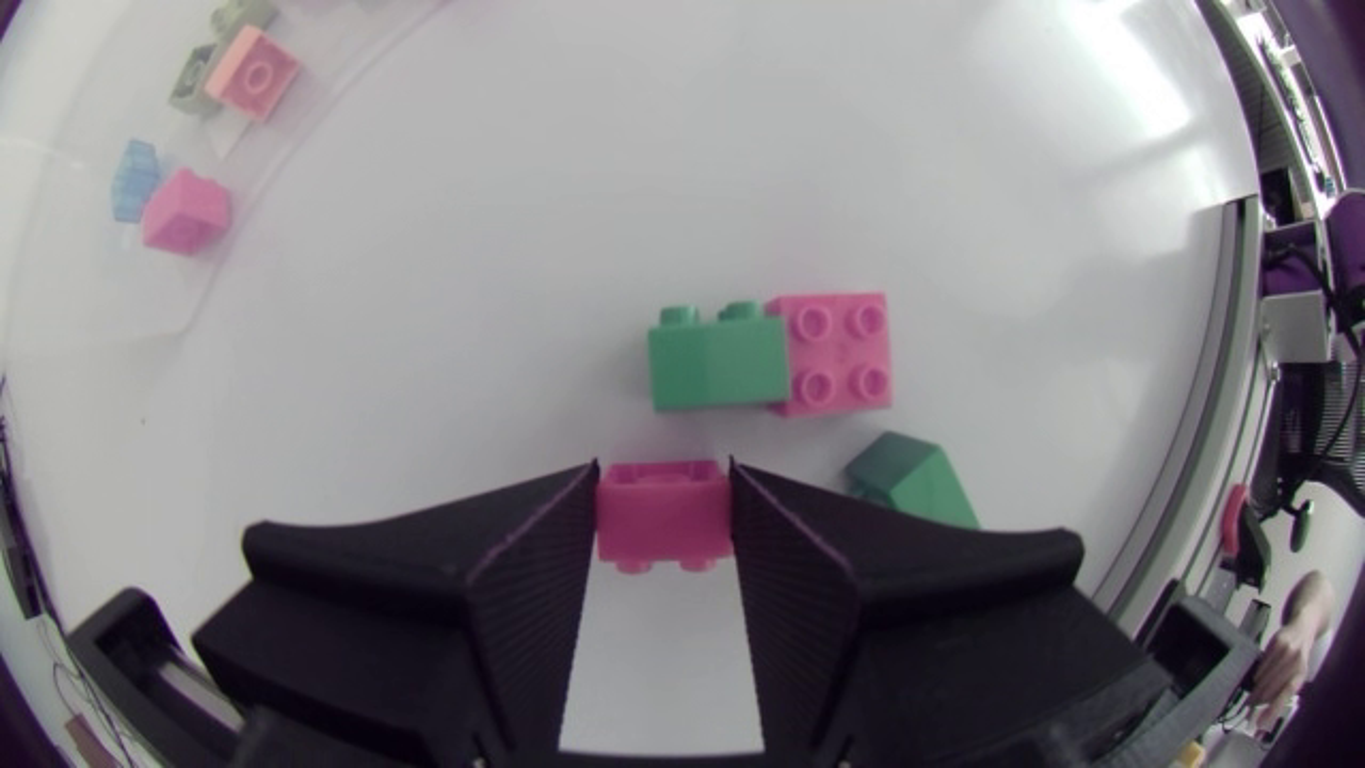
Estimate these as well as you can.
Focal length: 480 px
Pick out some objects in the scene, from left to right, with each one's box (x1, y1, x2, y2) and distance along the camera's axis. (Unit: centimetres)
1. green toy brick: [648, 301, 789, 412], 10.8 cm
2. green toy brick: [845, 431, 979, 529], 11.2 cm

